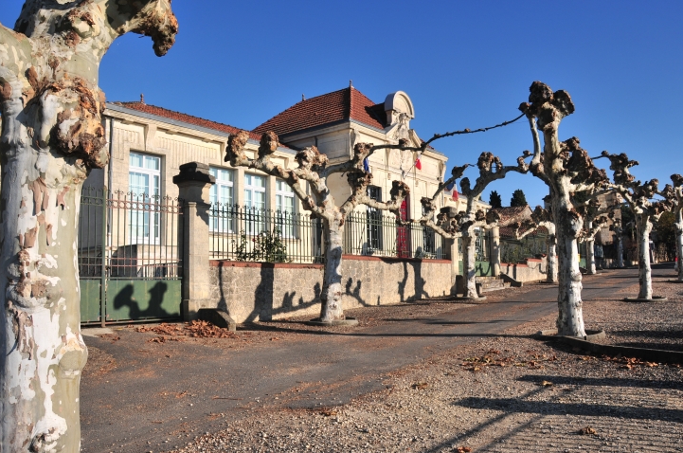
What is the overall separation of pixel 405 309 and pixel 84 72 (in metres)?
15.4

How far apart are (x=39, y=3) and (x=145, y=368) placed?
243 inches

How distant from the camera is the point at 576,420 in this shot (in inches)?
221

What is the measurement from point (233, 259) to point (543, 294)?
13.3m

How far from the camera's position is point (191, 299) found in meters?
12.8

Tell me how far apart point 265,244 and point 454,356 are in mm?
7983

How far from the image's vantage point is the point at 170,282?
12.7 meters

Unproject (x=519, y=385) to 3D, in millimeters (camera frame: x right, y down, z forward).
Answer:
(2314, 2061, 7303)

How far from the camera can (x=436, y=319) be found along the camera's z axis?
15.2 meters

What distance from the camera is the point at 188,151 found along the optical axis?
1927cm

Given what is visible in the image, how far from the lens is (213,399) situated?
678cm

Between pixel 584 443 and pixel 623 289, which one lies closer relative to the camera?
pixel 584 443

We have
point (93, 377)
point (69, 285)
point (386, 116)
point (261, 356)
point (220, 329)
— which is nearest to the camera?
point (69, 285)

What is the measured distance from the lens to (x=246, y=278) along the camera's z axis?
555 inches

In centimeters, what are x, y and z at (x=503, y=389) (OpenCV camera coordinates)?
(205, 206, 711)

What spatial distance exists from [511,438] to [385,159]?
21679 mm

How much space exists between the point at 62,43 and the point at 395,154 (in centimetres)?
2401

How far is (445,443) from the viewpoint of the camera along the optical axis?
4987 mm

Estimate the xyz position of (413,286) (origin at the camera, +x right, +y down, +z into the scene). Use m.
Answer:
(2.78, 2.32, 21.69)

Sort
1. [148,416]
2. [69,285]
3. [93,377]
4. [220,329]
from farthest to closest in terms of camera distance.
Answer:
[220,329] > [93,377] > [148,416] > [69,285]

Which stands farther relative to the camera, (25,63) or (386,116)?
(386,116)

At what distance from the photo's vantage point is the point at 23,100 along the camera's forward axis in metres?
3.36

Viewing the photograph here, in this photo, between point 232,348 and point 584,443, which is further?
point 232,348
